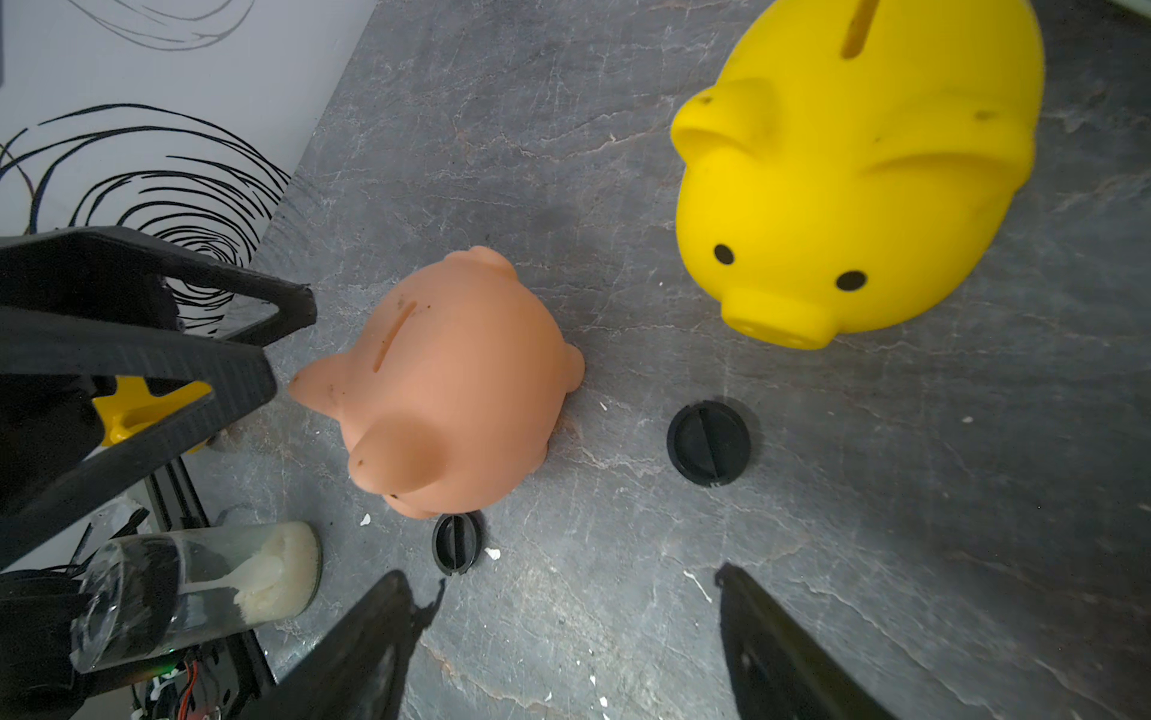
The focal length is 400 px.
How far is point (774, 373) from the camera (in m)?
0.189
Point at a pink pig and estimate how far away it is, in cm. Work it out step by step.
Pixel: (457, 373)
Opposite edges: (349, 471), (548, 312)
Size in the image = √((548 − 349)² + (471 − 312)²) = 255 px
Actual size ≈ 10.0 cm
Depth = focal length × actual size / size in the image = 400 × 10.0 / 255 = 15.7 cm
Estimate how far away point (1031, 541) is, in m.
0.139
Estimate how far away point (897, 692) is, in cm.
14.6
